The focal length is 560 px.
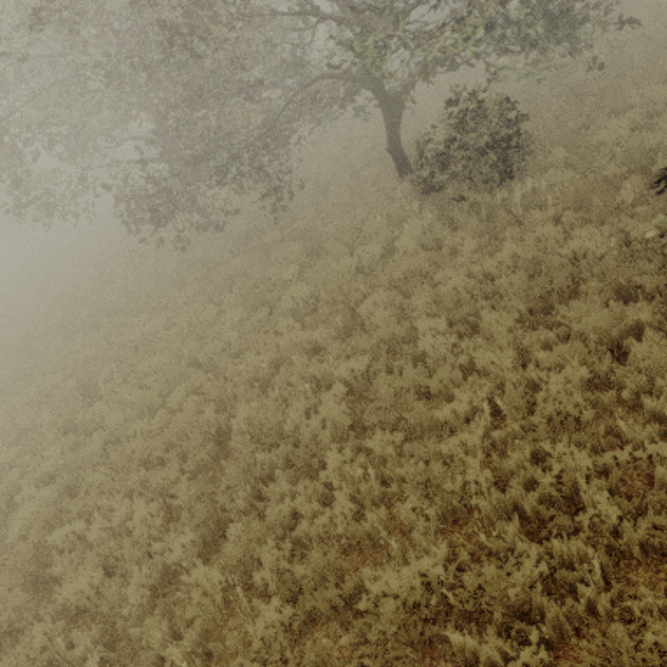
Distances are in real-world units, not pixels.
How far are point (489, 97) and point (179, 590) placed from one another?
10399mm

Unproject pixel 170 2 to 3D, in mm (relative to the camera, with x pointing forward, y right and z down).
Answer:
(13164, -4192, -8553)

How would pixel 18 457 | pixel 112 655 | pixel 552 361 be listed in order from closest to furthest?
pixel 112 655, pixel 552 361, pixel 18 457

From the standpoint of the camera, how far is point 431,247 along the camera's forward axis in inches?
481

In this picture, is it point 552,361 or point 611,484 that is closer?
point 611,484

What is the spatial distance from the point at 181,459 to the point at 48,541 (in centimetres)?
220

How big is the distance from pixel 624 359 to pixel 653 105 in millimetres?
8622

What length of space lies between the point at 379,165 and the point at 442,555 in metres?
15.0

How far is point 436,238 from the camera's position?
12.1m

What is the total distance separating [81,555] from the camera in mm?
7955

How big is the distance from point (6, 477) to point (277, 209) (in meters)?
10.2

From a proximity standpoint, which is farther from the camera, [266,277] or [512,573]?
[266,277]

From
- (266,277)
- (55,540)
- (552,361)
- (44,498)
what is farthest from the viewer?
(266,277)

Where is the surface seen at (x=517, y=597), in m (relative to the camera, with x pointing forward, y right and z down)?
(5.10, 1.47, 2.12)

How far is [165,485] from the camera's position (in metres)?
8.31

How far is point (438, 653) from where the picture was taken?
533 cm

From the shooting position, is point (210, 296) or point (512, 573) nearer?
point (512, 573)

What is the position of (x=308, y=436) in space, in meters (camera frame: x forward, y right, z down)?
(7.81, -0.37, 1.34)

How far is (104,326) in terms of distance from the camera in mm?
15217

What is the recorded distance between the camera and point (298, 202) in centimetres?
1851

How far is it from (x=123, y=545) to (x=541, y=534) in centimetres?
497

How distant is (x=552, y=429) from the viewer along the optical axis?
6439 millimetres

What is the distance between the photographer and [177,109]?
14.9 metres
